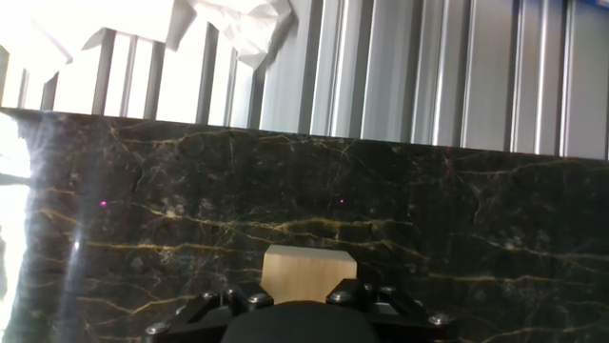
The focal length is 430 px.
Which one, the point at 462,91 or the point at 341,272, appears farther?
the point at 462,91

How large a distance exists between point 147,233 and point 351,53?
8.22 inches

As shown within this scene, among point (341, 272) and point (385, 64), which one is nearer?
point (341, 272)

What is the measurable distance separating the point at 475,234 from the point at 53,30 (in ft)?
1.175

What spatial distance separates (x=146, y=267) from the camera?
1.056 ft

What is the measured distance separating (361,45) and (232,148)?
0.425ft

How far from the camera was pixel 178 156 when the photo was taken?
329 millimetres

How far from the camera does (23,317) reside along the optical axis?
0.318 meters

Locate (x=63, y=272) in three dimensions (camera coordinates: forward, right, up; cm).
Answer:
(32.1, -18.1, -7.8)

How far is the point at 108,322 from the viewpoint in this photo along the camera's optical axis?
0.318 metres

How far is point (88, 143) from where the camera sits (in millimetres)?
329

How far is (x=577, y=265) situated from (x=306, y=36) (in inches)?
10.66

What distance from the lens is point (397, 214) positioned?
0.327m

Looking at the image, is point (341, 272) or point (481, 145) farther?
point (481, 145)

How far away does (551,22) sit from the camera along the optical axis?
1.127ft

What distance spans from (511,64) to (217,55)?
0.232m

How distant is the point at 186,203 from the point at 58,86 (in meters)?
0.135

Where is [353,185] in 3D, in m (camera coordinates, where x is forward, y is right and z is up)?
(0.329, 0.035, -0.014)

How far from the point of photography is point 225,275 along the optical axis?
323 millimetres

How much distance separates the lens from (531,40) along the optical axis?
34.2 cm

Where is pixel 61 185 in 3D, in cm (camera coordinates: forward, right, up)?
(32.6, -18.5, -1.3)
